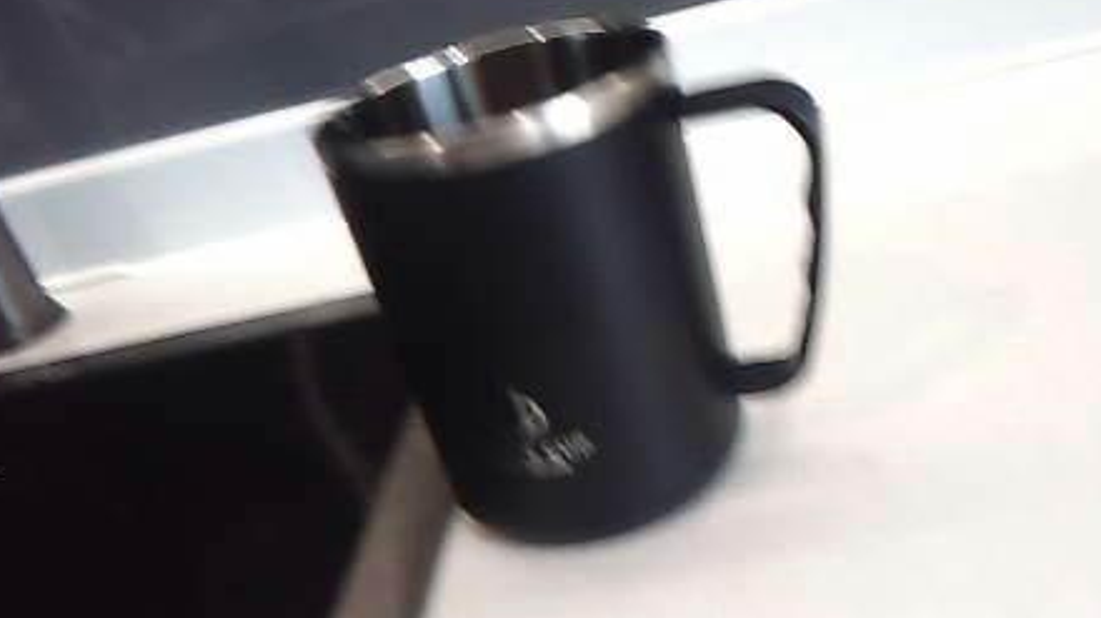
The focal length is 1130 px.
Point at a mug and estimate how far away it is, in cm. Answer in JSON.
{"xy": [541, 286], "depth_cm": 24.7}
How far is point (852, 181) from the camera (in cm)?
45.6
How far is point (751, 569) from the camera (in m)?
0.267
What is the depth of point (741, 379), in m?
0.289
